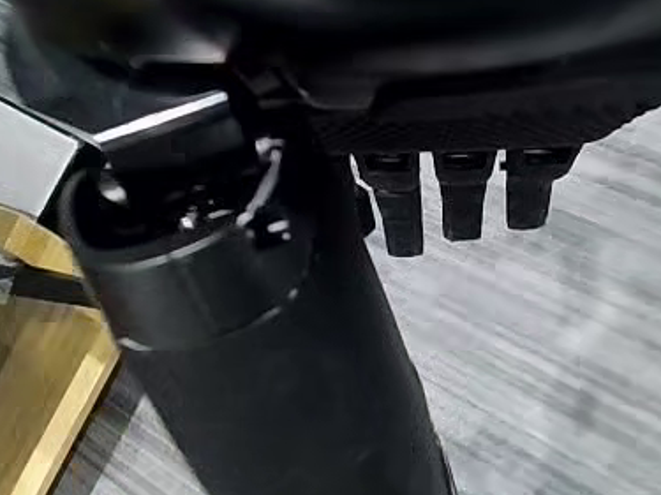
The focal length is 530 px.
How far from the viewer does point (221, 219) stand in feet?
0.219

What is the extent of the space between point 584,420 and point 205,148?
0.581m

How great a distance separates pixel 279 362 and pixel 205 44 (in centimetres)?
3.9

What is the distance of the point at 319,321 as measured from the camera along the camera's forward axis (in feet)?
0.240

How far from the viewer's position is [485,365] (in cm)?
58.6

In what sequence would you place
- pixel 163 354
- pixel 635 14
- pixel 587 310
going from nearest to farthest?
pixel 635 14
pixel 163 354
pixel 587 310

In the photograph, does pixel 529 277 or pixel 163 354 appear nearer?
pixel 163 354

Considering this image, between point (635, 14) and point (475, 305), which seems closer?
point (635, 14)

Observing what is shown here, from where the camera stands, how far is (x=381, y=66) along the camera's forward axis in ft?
0.176

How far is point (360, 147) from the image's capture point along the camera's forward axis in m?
0.073

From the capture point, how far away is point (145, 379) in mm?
76

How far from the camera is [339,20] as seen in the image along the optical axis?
0.049m

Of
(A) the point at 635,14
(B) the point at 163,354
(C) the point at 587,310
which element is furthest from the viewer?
(C) the point at 587,310

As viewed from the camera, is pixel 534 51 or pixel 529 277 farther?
pixel 529 277

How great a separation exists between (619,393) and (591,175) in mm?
246

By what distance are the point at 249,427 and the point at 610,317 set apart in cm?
56.4

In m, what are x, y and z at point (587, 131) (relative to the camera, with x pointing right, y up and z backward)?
(0.035, 0.016, -0.069)

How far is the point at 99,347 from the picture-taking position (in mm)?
706

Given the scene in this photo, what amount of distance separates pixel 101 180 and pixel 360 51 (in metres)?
0.039

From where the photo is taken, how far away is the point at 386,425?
8.4 cm

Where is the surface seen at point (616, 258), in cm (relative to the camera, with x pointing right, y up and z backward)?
(31.4, -1.0, -55.2)

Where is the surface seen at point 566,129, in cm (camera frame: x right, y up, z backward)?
(3.1, 1.6, -6.8)
